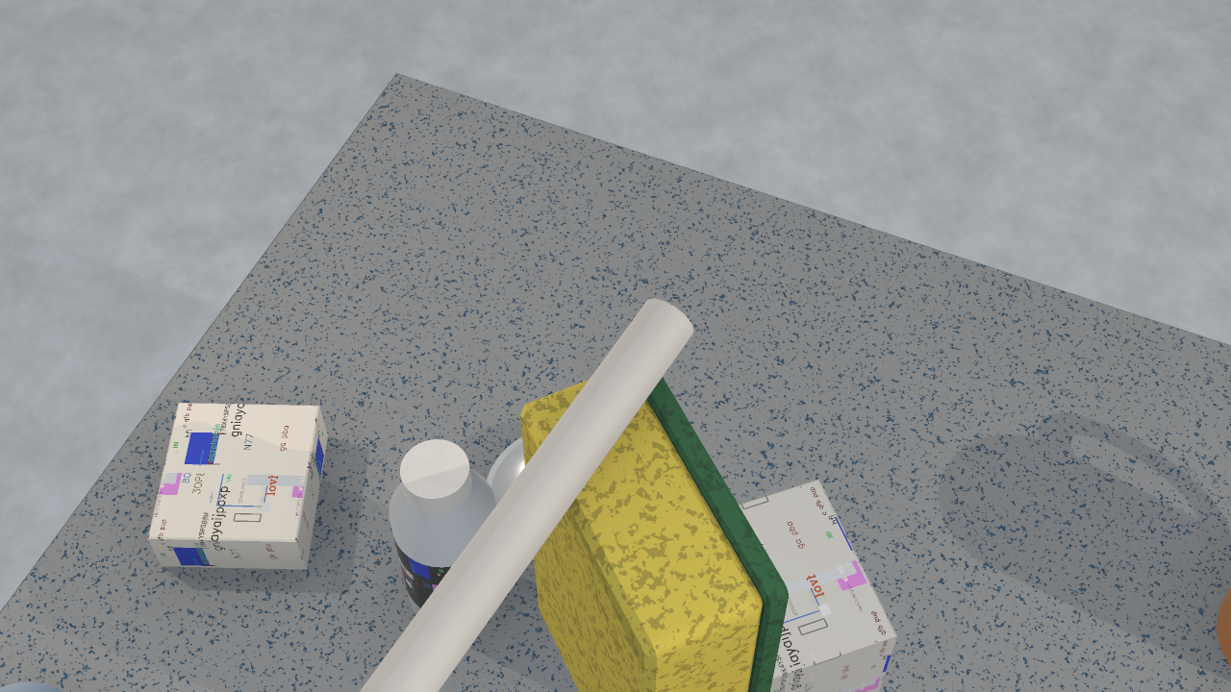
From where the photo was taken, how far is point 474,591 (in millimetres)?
340

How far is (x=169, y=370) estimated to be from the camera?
1991mm

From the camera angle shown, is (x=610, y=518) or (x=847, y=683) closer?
(x=610, y=518)

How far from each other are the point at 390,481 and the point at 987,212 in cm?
147.9

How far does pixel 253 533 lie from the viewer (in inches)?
29.93

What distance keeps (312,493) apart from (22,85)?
1710 mm

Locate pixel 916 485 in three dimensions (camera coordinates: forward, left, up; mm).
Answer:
(808, -154, -71)

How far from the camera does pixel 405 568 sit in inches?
28.68

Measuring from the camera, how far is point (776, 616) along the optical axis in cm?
35.2

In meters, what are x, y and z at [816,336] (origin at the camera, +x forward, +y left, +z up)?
(0.863, -0.109, 0.005)

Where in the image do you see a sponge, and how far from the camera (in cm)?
(656, 564), 35.0 cm

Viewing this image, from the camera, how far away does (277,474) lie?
2.557 feet

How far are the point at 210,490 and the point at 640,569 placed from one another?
1.548 feet

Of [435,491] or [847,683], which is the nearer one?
[847,683]

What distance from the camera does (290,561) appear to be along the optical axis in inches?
30.52

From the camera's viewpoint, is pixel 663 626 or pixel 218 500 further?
pixel 218 500

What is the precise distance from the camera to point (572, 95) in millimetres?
2264

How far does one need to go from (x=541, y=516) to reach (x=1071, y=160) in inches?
77.52
